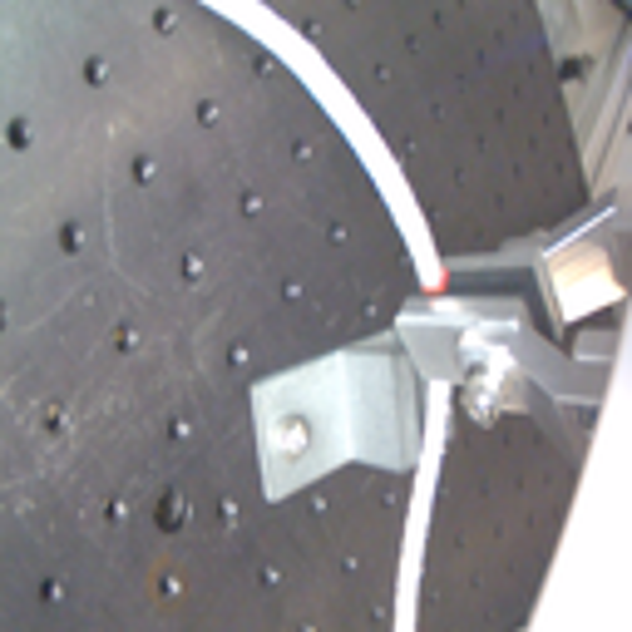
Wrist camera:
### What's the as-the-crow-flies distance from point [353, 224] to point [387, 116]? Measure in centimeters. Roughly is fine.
The distance separating point [353, 224] and point [387, 116] is roughly 4 cm.

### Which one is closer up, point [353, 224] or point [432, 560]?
Measured from the camera, the closer of point [353, 224] and point [432, 560] is point [353, 224].

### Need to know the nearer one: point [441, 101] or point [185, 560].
When point [441, 101] and point [185, 560] are compared by distance to the camera, the closer is point [185, 560].

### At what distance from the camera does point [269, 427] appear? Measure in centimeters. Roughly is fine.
The distance from the camera to point [269, 427] is 16 cm.

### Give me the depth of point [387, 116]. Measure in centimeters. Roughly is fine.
The picture puts point [387, 116] at a depth of 19 cm.

